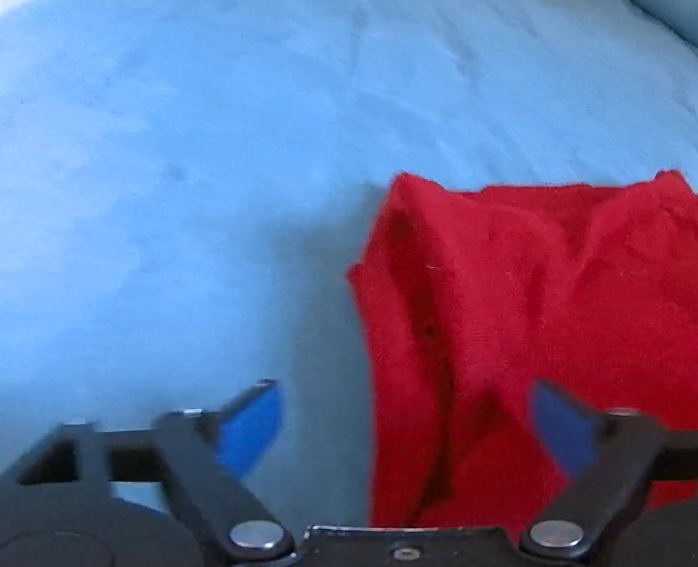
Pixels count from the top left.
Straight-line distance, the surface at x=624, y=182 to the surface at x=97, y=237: 0.34 m.
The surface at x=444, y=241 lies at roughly 0.19 m from the camera.
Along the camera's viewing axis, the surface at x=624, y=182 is 0.32 m out.
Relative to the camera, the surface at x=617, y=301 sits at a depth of 0.19 m.
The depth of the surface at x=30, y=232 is 0.25 m.
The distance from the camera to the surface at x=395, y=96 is 0.38 m.
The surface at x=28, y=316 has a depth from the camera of 0.21 m.
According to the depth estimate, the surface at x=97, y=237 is 0.25 m from the camera.
